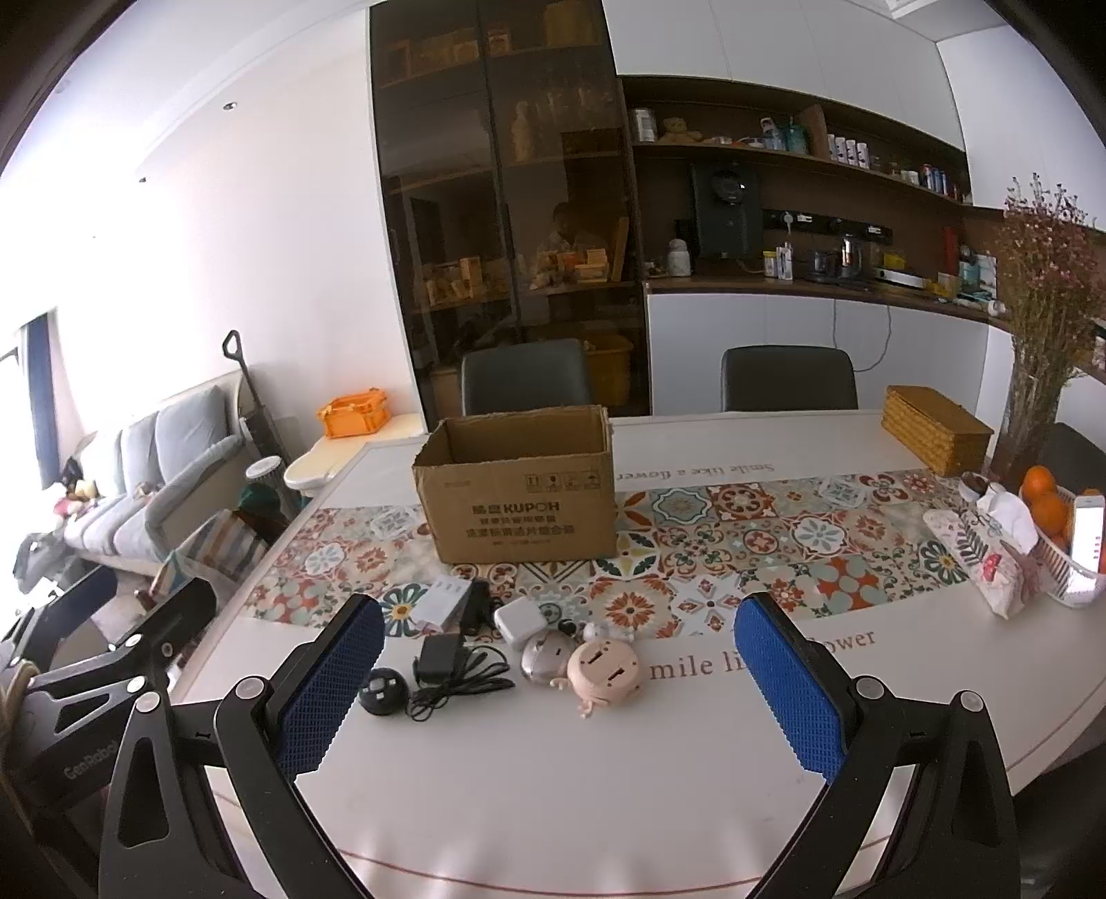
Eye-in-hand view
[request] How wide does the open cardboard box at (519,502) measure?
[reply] 23.1 centimeters
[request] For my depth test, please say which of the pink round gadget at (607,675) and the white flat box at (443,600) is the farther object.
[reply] the white flat box
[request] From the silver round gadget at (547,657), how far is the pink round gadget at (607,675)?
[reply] 6.3 centimeters
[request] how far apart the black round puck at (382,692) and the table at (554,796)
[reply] 18.9 centimeters
